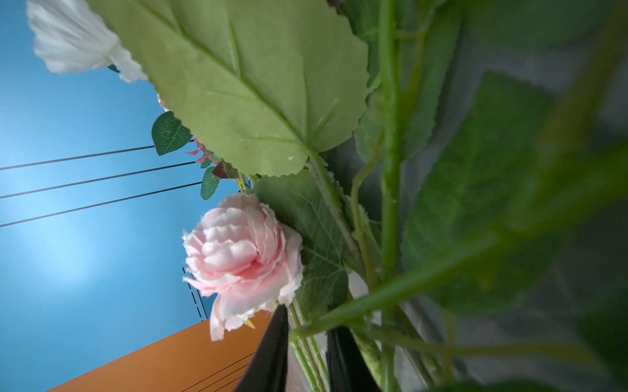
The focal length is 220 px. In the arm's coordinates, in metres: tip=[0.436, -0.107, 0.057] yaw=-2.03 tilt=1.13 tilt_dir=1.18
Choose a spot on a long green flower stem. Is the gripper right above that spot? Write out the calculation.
Long green flower stem: at (376, 332)
Where the gripper would land: (343, 295)
Offset right in the picture ≈ 0.020 m
Offset up in the picture ≈ 0.003 m
Picture right, in the arm's axes = (cos(yaw), sin(yaw)) = (cos(-2.03), sin(-2.03)) = (-0.443, -0.896)
Picture up, in the arm's axes = (-sin(yaw), cos(yaw)) = (0.896, -0.443)
Move = offset right · picture right + offset up · picture up = 0.020 · (-0.443, -0.896) + 0.003 · (0.896, -0.443) = (-0.006, -0.019) m
Target = tip + move = (0.436, -0.107) + (-0.006, -0.019) = (0.430, -0.126) m
Length of the move = √((-0.006)² + (-0.019)²) = 0.01992 m
Lined up (within 0.02 m)? 0.01992 < 0.02, so yes
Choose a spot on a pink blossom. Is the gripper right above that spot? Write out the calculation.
Pink blossom: at (243, 249)
Where the gripper would land: (343, 295)
Offset right in the picture ≈ -0.028 m
Offset up in the picture ≈ 0.018 m
Picture right, in the arm's axes = (cos(yaw), sin(yaw)) = (cos(-2.03), sin(-2.03)) = (-0.443, -0.896)
Picture up, in the arm's axes = (-sin(yaw), cos(yaw)) = (0.896, -0.443)
Move = offset right · picture right + offset up · picture up = -0.028 · (-0.443, -0.896) + 0.018 · (0.896, -0.443) = (0.029, 0.017) m
Target = tip + move = (0.436, -0.107) + (0.029, 0.017) = (0.465, -0.090) m
Length of the move = √(0.029² + 0.017²) = 0.034 m
Lined up (within 0.02 m)? 0.034 ≥ 0.02, so no
